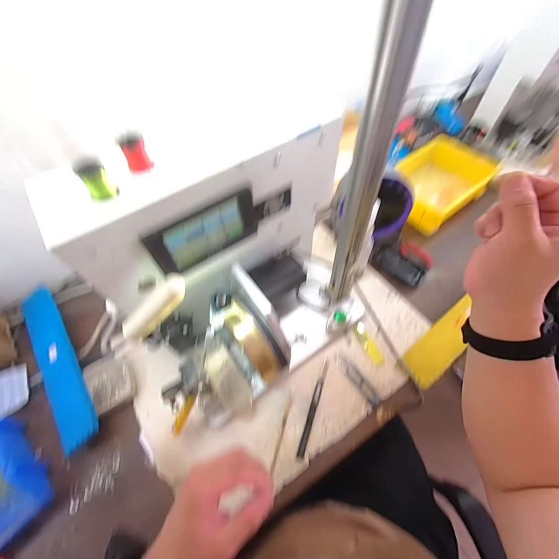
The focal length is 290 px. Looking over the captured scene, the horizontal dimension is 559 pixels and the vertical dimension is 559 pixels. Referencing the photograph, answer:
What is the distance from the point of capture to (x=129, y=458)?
1.523ft

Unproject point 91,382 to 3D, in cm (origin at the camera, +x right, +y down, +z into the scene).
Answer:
(-34.1, 18.6, 51.8)

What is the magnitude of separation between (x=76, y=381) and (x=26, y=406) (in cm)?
11.5

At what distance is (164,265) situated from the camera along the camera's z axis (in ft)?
1.124

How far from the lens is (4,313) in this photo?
622mm

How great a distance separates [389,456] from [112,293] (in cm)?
53.5

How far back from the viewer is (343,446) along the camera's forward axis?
45.9 centimetres

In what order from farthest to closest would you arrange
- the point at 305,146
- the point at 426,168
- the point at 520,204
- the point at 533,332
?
the point at 426,168, the point at 305,146, the point at 533,332, the point at 520,204

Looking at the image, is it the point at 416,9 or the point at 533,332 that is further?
the point at 533,332

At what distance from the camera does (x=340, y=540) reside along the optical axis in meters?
0.408

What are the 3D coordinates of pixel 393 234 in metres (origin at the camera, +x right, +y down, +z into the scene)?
(0.254, -0.100, 0.639)

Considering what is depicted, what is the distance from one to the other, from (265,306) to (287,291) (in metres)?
0.161

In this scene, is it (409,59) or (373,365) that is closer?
(409,59)

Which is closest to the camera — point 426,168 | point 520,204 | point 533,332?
point 520,204

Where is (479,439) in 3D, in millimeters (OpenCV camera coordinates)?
(233, 186, 334)

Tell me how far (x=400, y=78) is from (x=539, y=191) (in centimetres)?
15.8

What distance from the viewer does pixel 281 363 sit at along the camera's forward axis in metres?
0.376

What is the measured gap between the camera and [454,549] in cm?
48.2

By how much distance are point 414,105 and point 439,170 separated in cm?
28.4

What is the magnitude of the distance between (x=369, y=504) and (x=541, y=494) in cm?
27.0

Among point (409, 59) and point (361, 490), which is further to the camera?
point (361, 490)

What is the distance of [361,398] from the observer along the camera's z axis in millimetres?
495

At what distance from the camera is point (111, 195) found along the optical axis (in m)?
0.282
